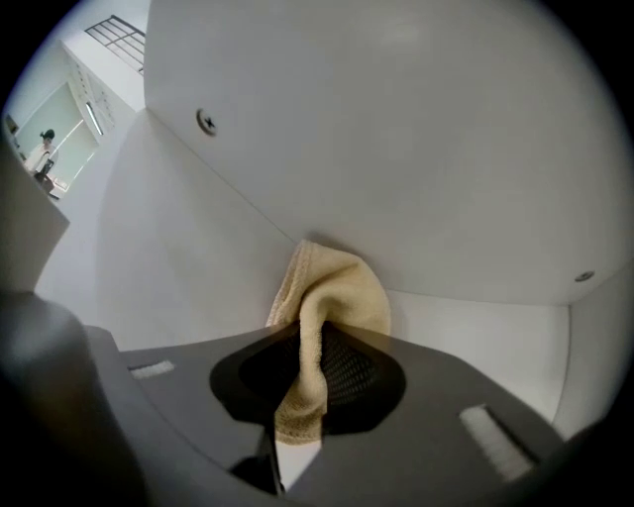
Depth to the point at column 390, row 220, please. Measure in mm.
About 63 mm from the camera.
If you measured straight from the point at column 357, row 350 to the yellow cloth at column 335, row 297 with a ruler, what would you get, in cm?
approx 4.0 cm
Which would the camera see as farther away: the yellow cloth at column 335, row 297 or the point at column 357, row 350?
It would be the yellow cloth at column 335, row 297.
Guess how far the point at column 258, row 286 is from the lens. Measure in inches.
Somewhere near 4.5 in.
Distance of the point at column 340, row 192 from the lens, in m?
It's about 0.062 m away.
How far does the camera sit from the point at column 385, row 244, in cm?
Roughly 8.1 cm from the viewpoint.
